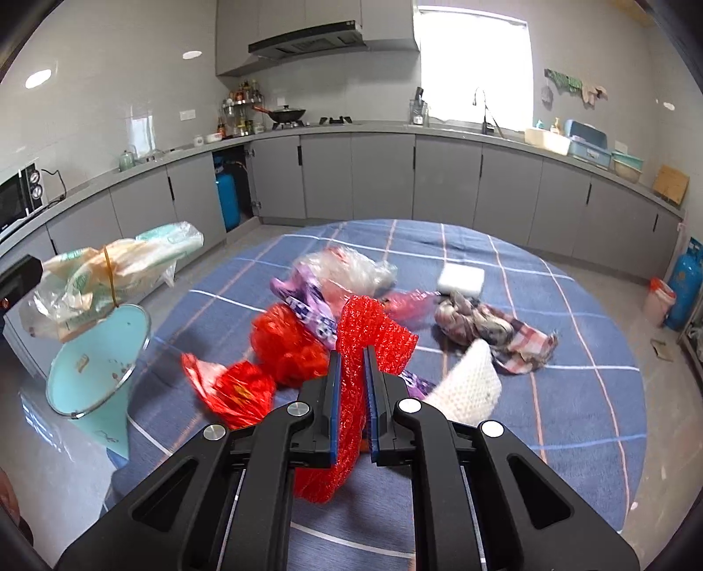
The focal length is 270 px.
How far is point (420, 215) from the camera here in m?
1.756

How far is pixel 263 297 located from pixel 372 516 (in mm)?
261

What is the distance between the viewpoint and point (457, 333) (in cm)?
23.7

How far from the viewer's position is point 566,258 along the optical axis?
59.28 inches

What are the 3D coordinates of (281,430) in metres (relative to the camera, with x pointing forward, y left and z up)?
(0.063, 0.017, -0.037)

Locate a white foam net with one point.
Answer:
(470, 387)

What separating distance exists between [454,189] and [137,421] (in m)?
1.824

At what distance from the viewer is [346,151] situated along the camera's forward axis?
165.9 cm

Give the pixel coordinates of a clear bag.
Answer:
[347, 268]

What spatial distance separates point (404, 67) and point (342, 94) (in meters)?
0.585

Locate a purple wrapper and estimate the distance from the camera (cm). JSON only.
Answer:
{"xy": [303, 294], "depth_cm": 22.6}

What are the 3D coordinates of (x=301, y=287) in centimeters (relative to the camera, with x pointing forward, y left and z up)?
(23.2, 4.0, 0.1)

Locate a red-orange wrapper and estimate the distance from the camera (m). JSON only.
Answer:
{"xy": [233, 391], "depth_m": 0.179}

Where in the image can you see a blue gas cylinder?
(686, 286)

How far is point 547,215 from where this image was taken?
1.415 meters

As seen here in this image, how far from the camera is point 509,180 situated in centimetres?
140.6

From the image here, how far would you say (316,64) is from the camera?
1775mm

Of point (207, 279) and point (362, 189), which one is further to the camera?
point (362, 189)

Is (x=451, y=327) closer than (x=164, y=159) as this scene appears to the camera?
Yes

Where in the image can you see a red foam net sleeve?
(374,334)

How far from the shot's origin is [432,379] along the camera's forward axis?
22.0cm

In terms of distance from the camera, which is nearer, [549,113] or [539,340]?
[539,340]

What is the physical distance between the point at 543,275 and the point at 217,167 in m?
2.102
